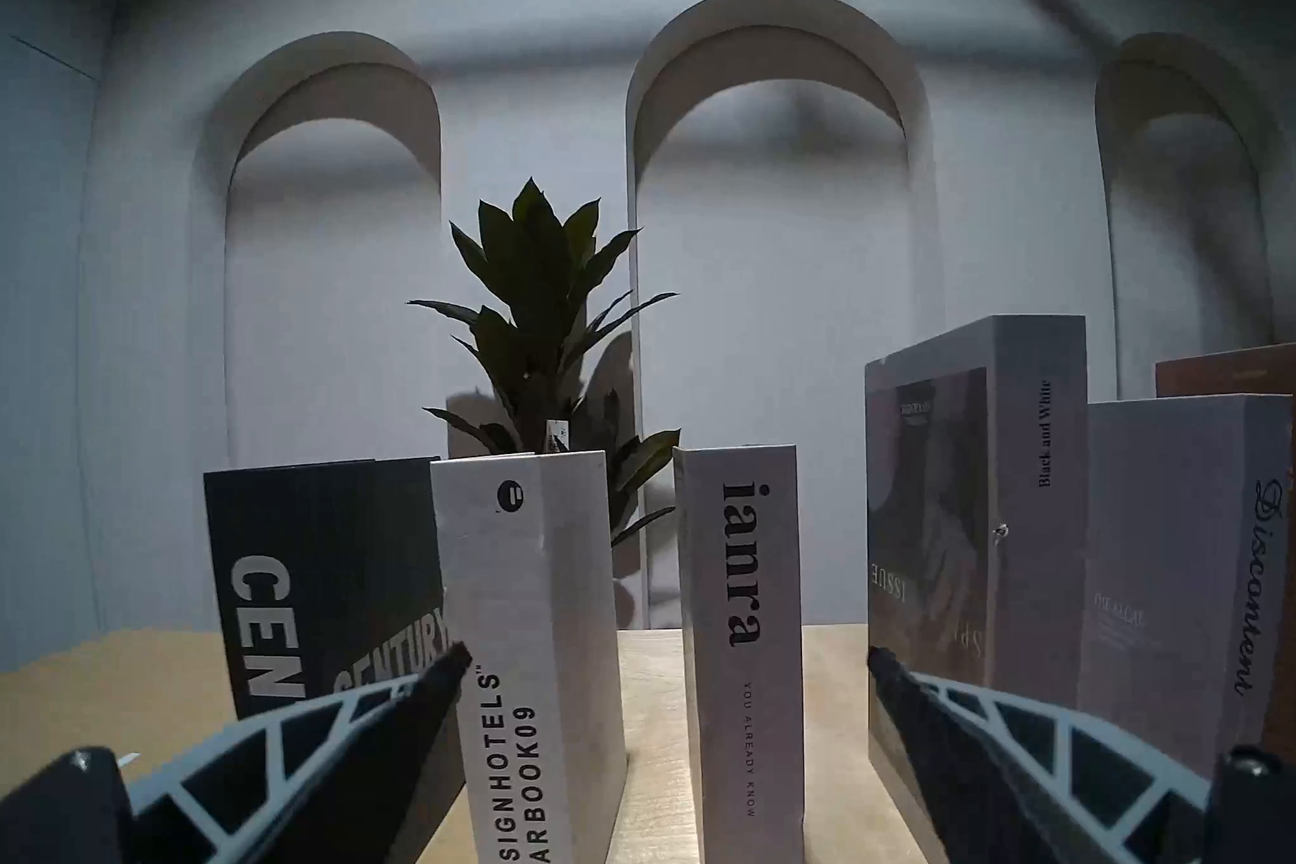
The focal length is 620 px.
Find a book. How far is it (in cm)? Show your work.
Location: (734, 492)
Opposite edges: (686, 688), (802, 683)
Apparent size = √((802 - 686)² + (688 - 683)²) = 116 px
Real size ≈ 5.0 cm
Distance from the camera = focal length · real size / apparent size = 620 · 5.0 / 116 = 26.7 cm
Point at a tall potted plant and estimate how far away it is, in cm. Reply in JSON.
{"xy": [542, 264], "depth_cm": 125.9}
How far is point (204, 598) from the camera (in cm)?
165.3
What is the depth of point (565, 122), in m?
1.518
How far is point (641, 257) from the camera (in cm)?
173.5
